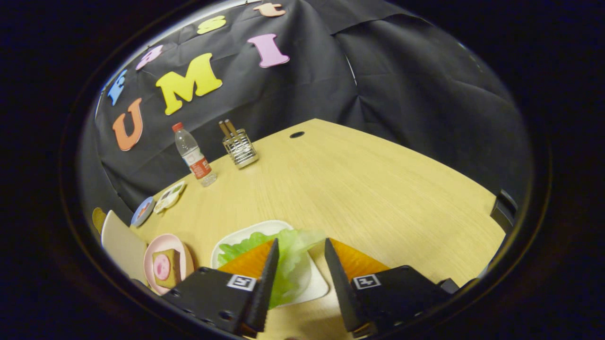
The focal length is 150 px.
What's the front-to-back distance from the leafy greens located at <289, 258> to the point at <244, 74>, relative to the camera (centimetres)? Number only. 45.5
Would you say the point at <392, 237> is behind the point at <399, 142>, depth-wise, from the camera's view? no
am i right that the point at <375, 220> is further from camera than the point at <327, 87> no
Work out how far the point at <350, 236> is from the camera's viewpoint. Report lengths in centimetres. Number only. 15.8
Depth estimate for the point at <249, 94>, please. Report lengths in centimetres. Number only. 66.1
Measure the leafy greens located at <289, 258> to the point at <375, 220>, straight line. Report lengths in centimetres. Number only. 11.3
